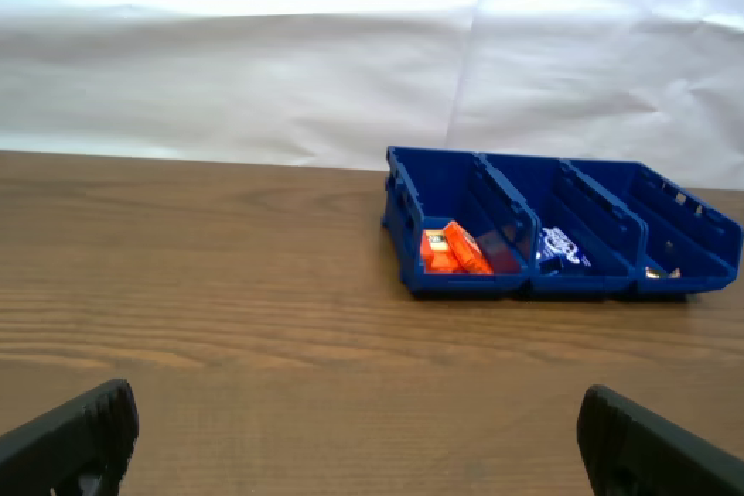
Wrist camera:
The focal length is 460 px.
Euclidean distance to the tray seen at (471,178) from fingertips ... 16.5 inches
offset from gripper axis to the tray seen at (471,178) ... right by 4.1 inches, down by 3.2 inches
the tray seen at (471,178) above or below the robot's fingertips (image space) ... above
